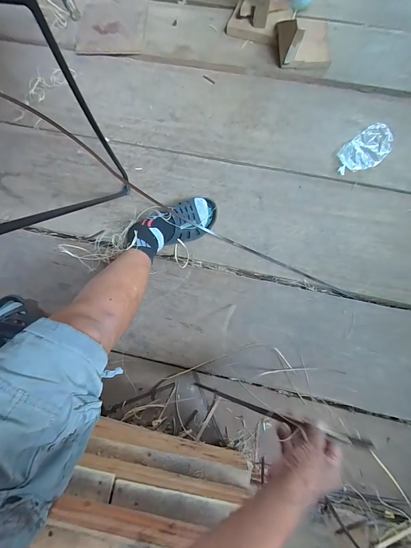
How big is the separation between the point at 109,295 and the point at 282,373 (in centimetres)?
44.7

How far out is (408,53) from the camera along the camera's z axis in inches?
32.69

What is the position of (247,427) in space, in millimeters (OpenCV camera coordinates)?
(101, 364, 630)

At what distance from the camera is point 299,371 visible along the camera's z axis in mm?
631

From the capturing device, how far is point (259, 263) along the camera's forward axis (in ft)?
2.316

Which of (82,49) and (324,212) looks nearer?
(324,212)

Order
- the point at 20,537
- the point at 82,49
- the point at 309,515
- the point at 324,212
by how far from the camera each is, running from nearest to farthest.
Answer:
the point at 20,537 < the point at 309,515 < the point at 324,212 < the point at 82,49

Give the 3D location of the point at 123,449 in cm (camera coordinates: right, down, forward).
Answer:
(-13.7, 29.4, 44.3)

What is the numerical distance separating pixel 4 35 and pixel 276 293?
48.41 inches

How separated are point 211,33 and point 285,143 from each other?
1.528 feet

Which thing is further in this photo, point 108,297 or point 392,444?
point 392,444

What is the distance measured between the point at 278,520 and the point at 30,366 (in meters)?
0.315

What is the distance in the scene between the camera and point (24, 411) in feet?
0.946

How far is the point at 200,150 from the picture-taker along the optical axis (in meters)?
0.779

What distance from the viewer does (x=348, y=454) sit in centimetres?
59.9

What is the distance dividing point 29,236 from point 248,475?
0.767 m

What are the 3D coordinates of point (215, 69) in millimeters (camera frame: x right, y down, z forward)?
(31, -647, 838)

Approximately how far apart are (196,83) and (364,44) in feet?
1.791

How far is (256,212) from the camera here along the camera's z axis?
2.413 ft

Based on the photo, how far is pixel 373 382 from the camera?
2.054 feet

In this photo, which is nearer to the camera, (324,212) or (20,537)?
(20,537)

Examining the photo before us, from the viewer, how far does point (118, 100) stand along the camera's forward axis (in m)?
0.833

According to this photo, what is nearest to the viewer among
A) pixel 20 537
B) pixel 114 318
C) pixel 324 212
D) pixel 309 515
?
pixel 20 537
